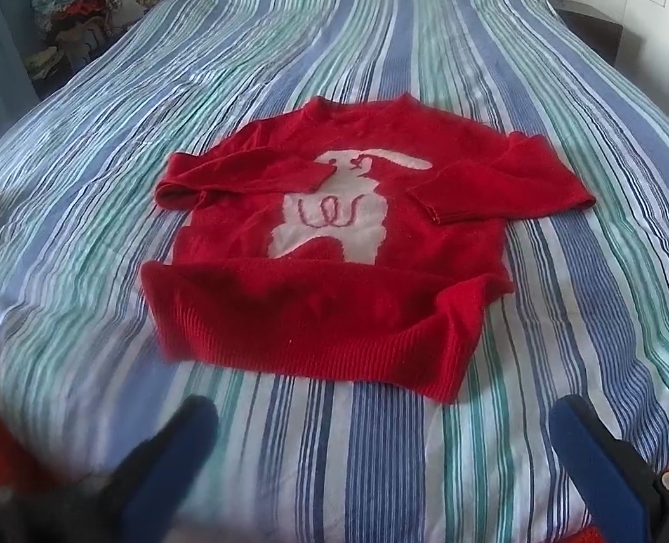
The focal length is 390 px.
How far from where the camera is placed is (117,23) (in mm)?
1702

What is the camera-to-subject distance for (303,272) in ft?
1.15

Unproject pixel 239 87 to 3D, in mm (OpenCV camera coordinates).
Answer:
(-191, -354, 688)

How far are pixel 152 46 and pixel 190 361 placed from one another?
1.30 metres

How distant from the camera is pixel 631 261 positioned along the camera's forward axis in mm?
325

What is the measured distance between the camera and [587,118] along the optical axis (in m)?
0.48

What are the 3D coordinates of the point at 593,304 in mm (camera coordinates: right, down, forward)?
(234, 30, 300)

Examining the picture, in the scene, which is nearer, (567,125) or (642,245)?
(642,245)

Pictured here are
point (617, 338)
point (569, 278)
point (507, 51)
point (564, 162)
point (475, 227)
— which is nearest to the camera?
point (617, 338)

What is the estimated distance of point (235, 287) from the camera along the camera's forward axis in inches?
13.52

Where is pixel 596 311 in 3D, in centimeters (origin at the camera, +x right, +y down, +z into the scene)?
(23.4, 3.5, 29.5)

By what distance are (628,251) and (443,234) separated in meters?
0.21

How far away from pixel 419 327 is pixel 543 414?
11.9 cm

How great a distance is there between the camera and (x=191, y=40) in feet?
3.55

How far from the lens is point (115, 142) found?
631 millimetres

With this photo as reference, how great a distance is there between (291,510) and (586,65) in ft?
2.97

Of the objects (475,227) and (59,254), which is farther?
(59,254)

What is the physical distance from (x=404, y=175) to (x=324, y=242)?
13.4 centimetres

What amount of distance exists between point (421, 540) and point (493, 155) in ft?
1.40

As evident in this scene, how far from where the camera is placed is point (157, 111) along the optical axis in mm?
678

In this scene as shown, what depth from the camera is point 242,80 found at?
0.71 meters

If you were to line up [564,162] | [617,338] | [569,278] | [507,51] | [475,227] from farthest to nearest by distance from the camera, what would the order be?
[507,51] → [564,162] → [475,227] → [569,278] → [617,338]

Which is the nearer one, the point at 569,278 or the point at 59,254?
the point at 569,278
